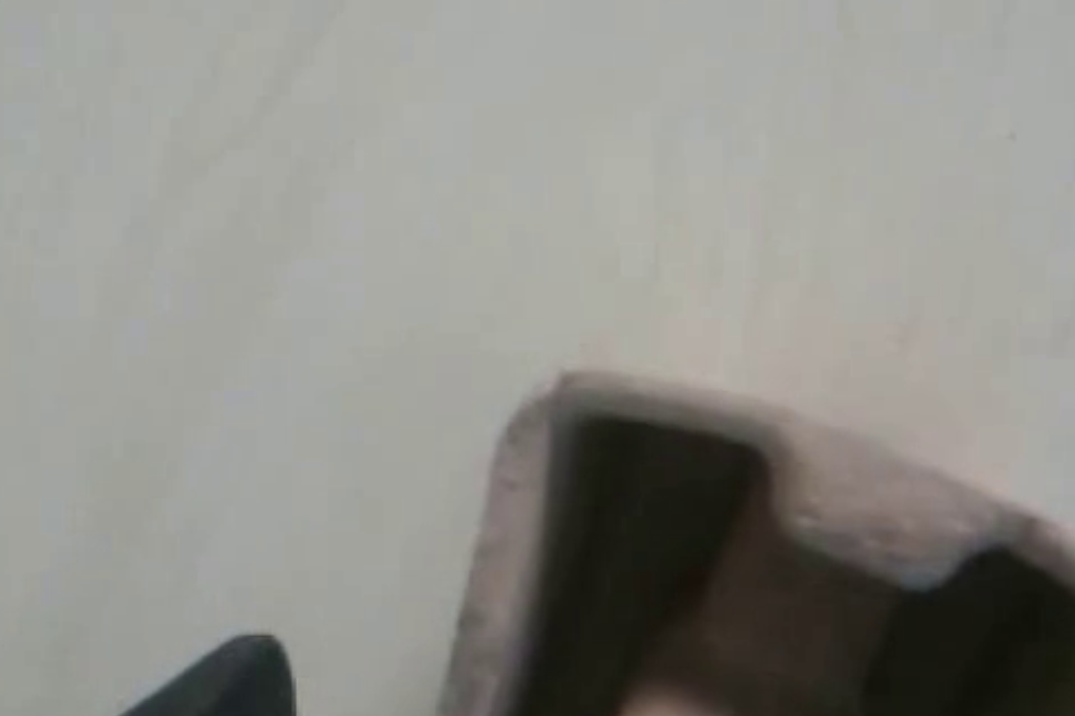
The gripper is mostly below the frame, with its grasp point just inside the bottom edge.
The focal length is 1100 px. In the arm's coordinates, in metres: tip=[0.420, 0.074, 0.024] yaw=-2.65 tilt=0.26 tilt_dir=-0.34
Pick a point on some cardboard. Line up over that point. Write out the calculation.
Cardboard: at (732, 667)
Where the gripper would land: (677, 710)
Error right in the image ≈ 0.006 m
Error up in the image ≈ 0.006 m
Image right, in the arm's axes = (cos(yaw), sin(yaw)) = (cos(-2.65), sin(-2.65)) = (-0.882, -0.472)
Image up, in the arm's axes = (-sin(yaw), cos(yaw)) = (0.472, -0.882)
Move = error right × image right + error up × image up = 0.006 × (-0.882, -0.472) + 0.006 × (0.472, -0.882) = (-0.002, -0.008) m
Goal = tip + move = (0.420, 0.074) + (-0.002, -0.008) = (0.418, 0.066) m
Distance to move = √((-0.002)² + (-0.008)²) = 0.008 m
Lined up already (within 0.02 m)? 0.008 < 0.02, so yes
